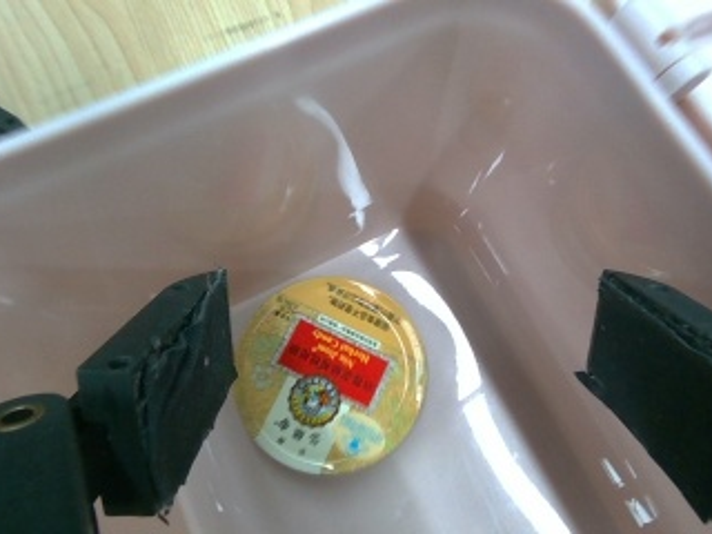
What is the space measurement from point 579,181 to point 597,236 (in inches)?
0.63

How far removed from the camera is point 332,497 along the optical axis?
7.17 inches

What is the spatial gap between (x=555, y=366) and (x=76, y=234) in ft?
0.53

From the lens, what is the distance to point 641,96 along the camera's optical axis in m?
0.09

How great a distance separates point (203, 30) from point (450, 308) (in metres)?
0.19

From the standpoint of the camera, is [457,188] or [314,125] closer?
[314,125]

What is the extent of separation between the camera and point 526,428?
18.7cm

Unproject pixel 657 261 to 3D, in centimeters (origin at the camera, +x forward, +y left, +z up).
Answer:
(11.2, -7.1, 0.1)

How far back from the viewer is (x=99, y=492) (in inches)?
2.59

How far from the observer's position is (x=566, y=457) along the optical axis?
182 millimetres

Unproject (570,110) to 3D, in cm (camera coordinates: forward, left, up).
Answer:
(11.3, -5.1, 3.7)

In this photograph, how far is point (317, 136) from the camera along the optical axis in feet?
0.42

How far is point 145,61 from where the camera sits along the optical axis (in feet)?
0.80

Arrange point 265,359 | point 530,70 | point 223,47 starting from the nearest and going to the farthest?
point 530,70, point 265,359, point 223,47

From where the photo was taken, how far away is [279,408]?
0.17 m

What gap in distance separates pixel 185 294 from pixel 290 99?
52 mm

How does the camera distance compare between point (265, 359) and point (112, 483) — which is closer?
point (112, 483)

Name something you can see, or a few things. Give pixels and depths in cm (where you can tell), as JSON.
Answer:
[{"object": "pale pink box", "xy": [521, 143]}, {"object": "gold round tin", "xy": [330, 374], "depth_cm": 17.0}]
